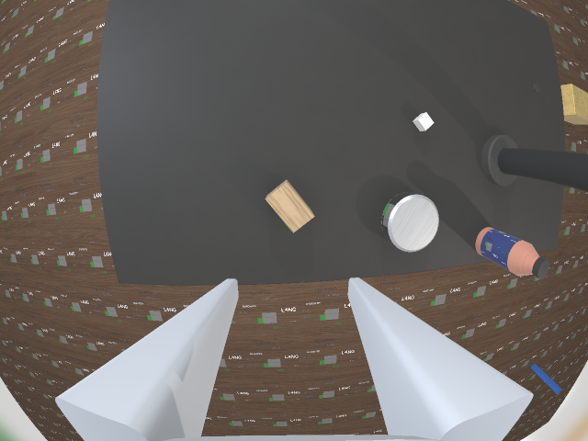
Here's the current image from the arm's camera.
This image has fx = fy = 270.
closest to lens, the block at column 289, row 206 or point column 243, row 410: the block at column 289, row 206
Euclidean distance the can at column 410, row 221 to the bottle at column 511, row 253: 17.8cm
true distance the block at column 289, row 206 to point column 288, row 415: 197.2cm
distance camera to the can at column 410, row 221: 35.4cm
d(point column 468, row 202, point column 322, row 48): 33.8cm
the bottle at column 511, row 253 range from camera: 31.3cm
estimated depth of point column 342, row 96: 34.7cm
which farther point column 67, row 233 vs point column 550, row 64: point column 67, row 233
